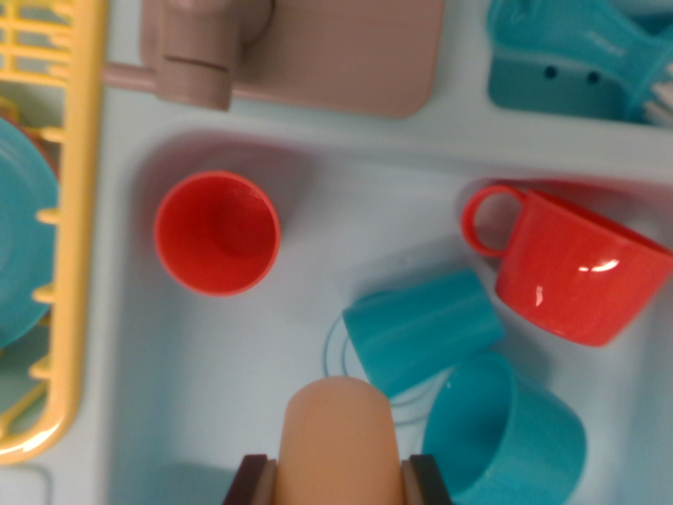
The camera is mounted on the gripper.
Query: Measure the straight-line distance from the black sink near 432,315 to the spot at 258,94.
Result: This image doesn't seem to have a black sink in it.
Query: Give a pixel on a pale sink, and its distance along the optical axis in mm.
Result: 210,421, 273 mm
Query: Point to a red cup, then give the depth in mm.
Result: 218,234, 260 mm
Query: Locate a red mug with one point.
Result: 573,268
